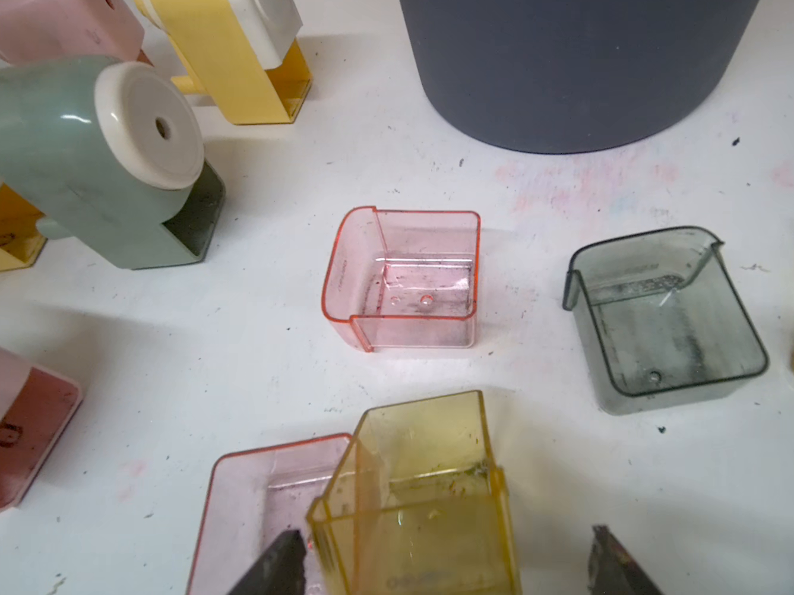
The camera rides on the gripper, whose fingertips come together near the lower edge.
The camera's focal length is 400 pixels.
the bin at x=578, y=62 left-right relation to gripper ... Right
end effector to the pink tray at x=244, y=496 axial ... 5.3 cm
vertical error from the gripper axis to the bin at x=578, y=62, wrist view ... Up 10.9 cm
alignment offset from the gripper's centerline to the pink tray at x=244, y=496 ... Left 8.3 cm, down 3.9 cm
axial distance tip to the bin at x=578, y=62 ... 14.6 cm
